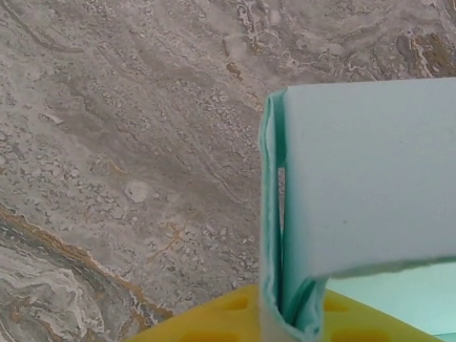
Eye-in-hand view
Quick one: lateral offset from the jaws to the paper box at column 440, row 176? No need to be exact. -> 21 mm to the right or so.
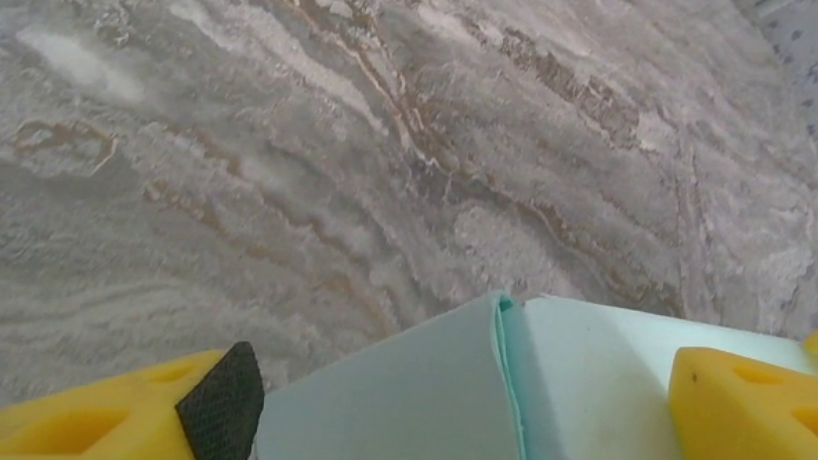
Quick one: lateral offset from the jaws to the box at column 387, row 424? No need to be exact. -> 14 mm to the left or so.
